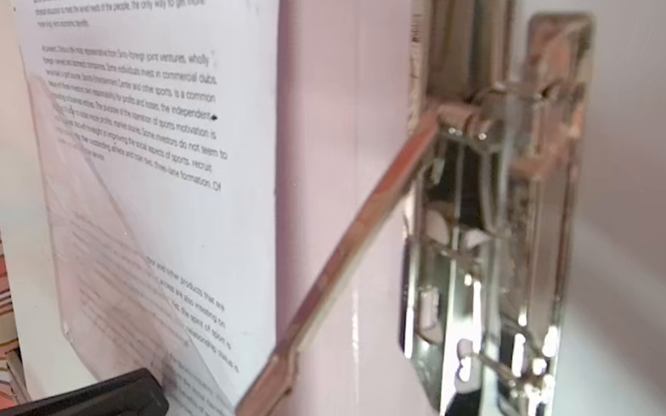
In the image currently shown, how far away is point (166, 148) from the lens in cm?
20.8

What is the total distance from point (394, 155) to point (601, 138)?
0.136ft

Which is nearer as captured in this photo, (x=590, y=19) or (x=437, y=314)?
(x=590, y=19)

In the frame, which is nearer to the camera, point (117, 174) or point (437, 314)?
point (437, 314)

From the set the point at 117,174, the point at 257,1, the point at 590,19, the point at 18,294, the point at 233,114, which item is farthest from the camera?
the point at 18,294

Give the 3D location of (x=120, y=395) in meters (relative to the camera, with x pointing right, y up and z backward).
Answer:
(-0.091, -0.075, -0.233)

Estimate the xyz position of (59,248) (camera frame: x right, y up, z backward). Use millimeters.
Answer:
(-176, -25, -337)

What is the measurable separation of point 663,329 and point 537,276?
19 mm

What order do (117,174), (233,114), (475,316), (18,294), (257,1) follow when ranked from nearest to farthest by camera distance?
(475,316) < (257,1) < (233,114) < (117,174) < (18,294)

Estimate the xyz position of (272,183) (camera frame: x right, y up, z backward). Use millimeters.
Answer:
(-19, 7, -168)

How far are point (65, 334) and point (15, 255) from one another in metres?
0.113

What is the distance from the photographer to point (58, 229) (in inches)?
12.96

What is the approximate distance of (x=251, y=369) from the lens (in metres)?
0.203

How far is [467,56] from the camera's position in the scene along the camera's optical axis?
0.380 ft

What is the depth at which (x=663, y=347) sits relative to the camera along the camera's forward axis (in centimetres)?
11.1

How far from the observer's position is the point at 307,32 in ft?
0.472

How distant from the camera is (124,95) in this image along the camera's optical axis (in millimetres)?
221

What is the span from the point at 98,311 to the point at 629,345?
0.874 feet

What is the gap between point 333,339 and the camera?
0.168m

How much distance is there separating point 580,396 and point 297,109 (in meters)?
0.084

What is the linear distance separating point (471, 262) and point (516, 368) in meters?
0.021

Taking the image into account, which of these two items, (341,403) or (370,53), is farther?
(341,403)

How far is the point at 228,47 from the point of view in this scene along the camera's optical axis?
168mm
